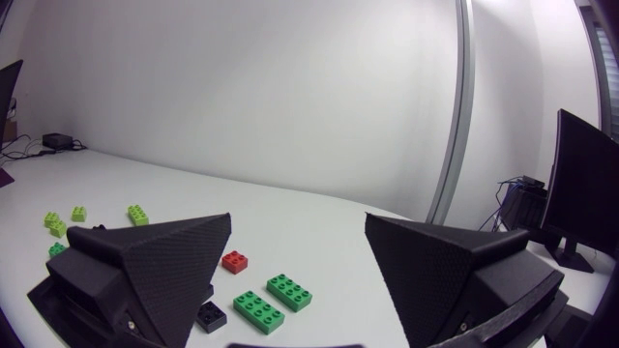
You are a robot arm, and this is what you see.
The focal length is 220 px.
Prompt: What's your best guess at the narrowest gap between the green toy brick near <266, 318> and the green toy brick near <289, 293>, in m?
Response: 0.031

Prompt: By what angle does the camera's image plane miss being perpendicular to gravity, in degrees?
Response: 77

